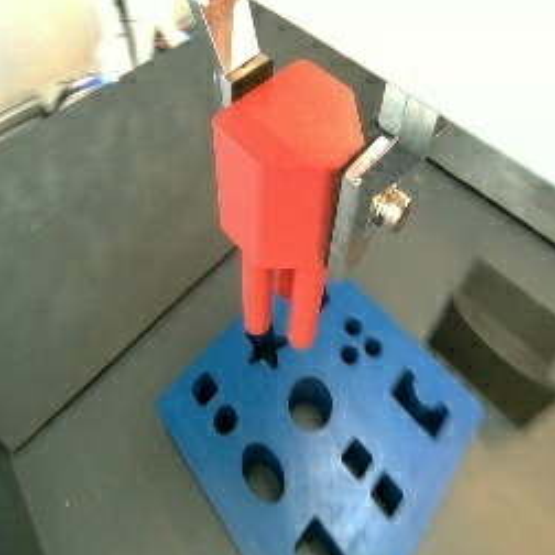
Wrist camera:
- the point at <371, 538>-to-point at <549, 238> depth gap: 8.6in
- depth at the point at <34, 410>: 14.2in
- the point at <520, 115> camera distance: 2.5in
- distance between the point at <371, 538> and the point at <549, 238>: 17.1in
